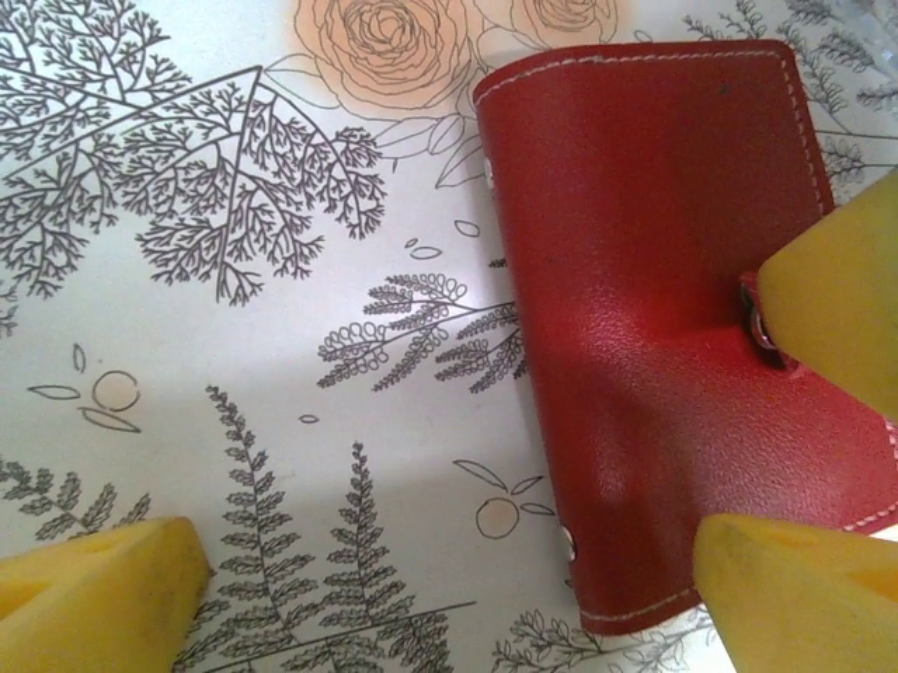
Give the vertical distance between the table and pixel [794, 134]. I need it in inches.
0.6 inches
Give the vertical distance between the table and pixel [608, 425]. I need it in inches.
0.6 inches
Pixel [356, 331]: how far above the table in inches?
0.0 inches
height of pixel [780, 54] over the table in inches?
0.7 inches
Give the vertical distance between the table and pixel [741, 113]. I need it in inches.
0.7 inches
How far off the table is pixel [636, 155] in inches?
0.7 inches
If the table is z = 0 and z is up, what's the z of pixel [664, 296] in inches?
0.7 inches
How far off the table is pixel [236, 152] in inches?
0.0 inches
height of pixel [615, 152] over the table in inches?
0.7 inches
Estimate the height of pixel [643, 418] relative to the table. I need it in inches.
0.6 inches
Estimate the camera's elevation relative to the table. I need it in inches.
4.2 inches
